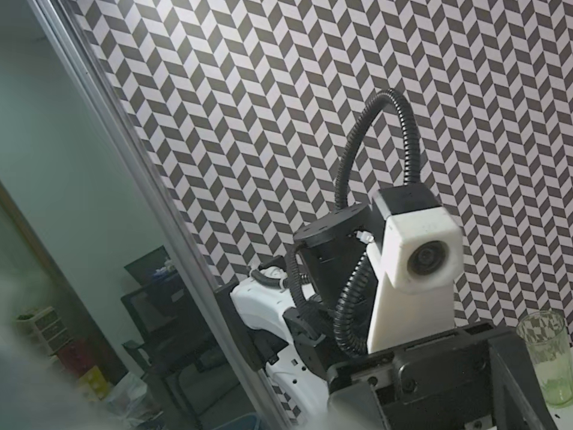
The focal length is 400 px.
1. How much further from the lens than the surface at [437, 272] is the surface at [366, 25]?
480 millimetres
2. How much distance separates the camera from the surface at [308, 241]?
266 millimetres
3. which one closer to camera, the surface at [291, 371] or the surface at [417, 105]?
The surface at [291, 371]
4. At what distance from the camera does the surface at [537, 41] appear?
586 millimetres
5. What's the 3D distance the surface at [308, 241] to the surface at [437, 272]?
111 millimetres
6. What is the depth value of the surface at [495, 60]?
609 millimetres
